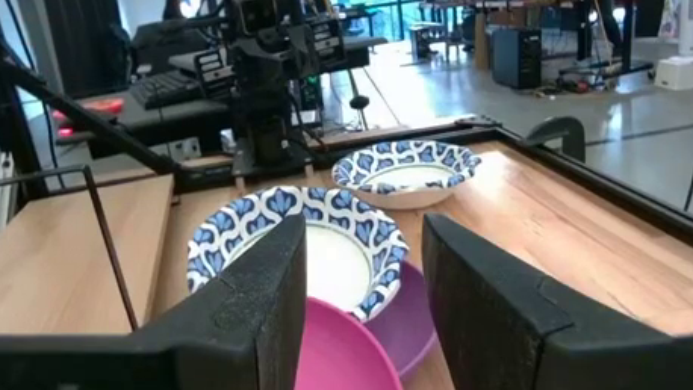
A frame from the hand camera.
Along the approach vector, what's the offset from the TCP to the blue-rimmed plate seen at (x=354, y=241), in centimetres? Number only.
29.9

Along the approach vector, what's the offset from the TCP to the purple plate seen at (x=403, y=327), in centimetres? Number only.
20.1

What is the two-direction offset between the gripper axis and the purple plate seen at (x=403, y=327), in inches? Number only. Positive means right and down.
+1.9, +7.9

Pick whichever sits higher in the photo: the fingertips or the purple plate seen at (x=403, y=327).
the fingertips

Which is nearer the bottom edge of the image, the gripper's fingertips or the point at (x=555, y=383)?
the point at (x=555, y=383)

